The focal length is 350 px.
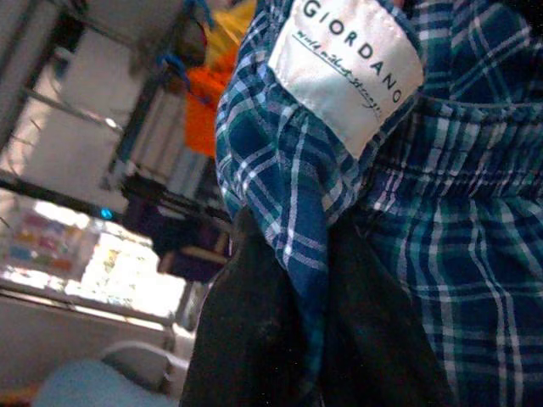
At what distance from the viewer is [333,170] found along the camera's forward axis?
7.1cm

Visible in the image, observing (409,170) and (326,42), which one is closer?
(326,42)

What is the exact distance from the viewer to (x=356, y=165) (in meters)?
0.08

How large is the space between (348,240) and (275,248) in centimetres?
1.5

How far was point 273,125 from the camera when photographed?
77 millimetres

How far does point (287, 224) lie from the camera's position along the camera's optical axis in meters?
0.06

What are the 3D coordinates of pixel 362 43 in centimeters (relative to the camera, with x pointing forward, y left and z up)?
(6.7, -1.7, 3.1)

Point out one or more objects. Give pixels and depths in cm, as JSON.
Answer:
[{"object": "white label", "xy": [347, 63], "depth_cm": 6.8}, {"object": "cloth", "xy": [305, 212], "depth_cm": 6.4}]

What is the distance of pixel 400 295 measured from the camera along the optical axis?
0.06 metres

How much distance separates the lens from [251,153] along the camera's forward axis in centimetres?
8.1

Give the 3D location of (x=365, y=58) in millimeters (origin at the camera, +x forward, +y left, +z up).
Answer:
(68, -18, 28)

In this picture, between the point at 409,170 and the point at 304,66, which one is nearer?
the point at 304,66

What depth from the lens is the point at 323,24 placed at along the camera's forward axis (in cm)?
6.9

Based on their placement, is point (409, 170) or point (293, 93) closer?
point (293, 93)

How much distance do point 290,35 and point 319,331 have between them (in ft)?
0.20

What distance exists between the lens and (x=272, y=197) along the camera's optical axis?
6.9cm

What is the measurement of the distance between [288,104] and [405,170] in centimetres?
5.0
